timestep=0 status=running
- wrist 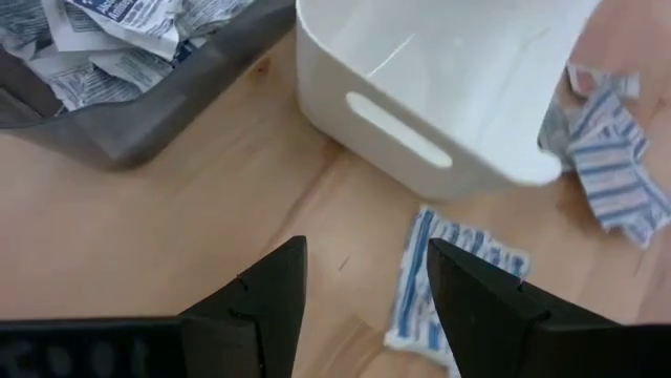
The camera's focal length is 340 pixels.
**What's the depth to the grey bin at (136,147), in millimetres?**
Approximately 171 mm.

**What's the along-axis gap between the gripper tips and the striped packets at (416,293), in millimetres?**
About 72 mm.

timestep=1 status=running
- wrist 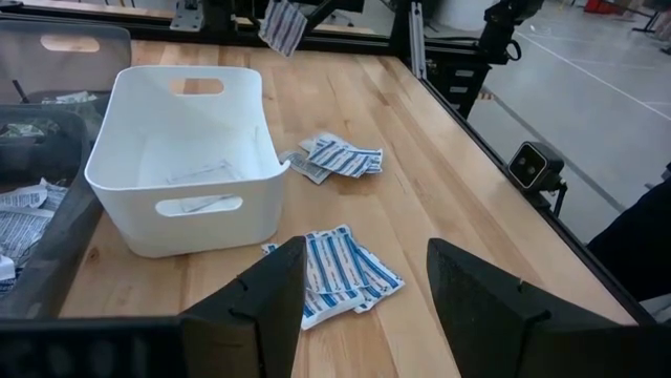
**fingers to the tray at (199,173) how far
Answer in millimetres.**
Approximately 292 mm.

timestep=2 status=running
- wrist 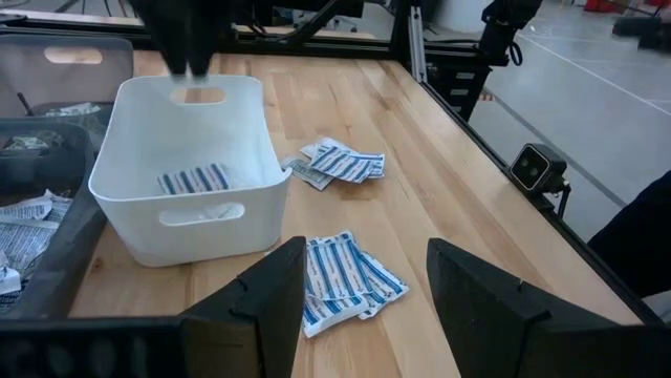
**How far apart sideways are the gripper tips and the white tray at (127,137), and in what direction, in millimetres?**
From here, 208 mm to the left.

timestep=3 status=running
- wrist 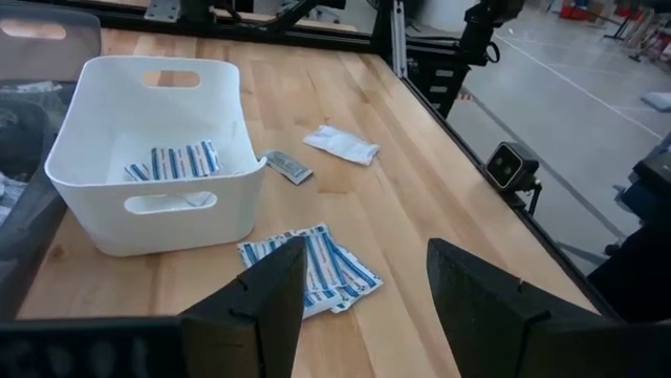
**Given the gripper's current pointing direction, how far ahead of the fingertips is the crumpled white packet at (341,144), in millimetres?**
Estimated 334 mm.

